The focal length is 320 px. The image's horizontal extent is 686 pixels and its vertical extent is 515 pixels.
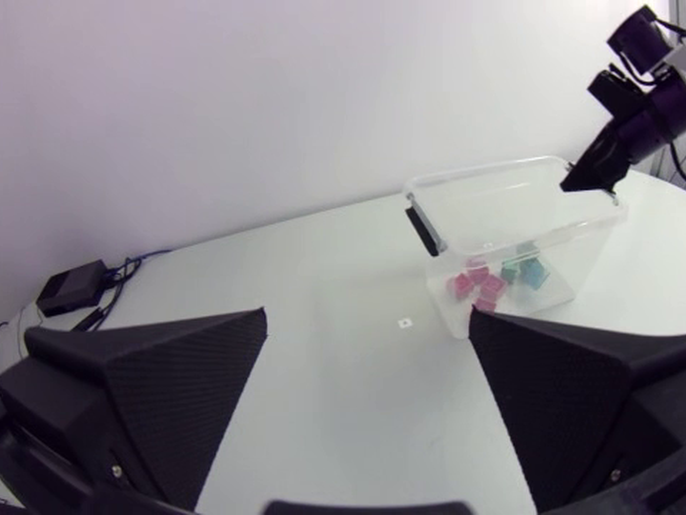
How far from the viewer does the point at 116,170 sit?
0.589 metres

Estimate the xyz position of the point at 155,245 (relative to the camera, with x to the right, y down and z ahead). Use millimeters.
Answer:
(-481, -23, 729)

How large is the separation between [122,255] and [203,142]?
0.397m

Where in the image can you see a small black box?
(70, 288)

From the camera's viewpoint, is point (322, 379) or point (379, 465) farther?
point (322, 379)

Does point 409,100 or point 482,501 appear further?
point 409,100

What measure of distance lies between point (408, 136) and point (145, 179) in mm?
614

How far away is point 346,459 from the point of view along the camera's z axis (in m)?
0.323

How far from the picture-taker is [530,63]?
61.0cm

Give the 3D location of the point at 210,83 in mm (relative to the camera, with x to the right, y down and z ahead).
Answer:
(-268, -335, 536)

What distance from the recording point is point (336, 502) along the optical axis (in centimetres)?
28.2

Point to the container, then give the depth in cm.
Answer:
(480, 176), 44.1 cm

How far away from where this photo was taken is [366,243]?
63.4cm

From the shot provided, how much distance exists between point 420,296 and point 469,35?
577 mm

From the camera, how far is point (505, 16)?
0.527m

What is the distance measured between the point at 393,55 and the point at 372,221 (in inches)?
14.22

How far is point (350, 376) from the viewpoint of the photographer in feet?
1.357

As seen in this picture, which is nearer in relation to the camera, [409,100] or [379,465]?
[379,465]

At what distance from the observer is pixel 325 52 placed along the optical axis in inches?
21.42
